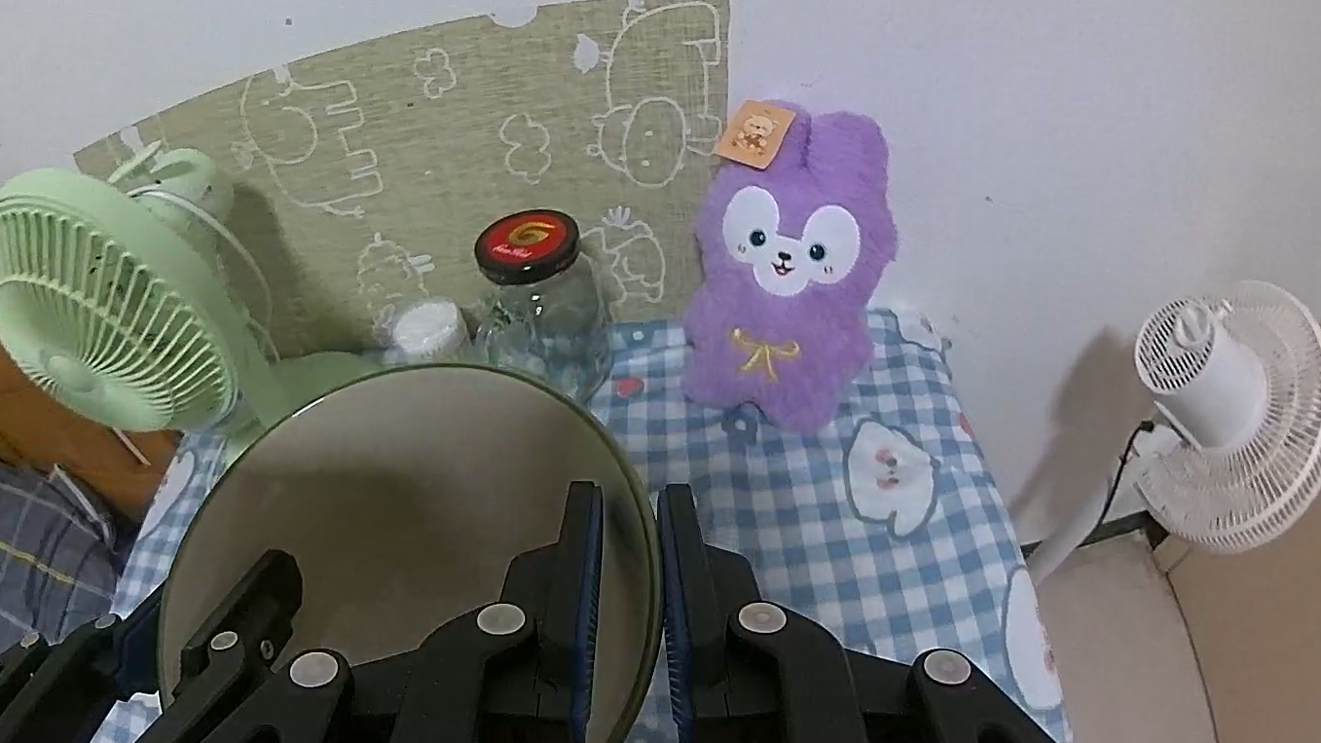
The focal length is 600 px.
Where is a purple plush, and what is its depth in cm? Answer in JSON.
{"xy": [786, 268], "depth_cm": 36.8}
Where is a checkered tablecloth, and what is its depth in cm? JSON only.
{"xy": [825, 511], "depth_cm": 37.5}
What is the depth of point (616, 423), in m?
0.449
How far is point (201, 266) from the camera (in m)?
0.255
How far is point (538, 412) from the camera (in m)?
0.133
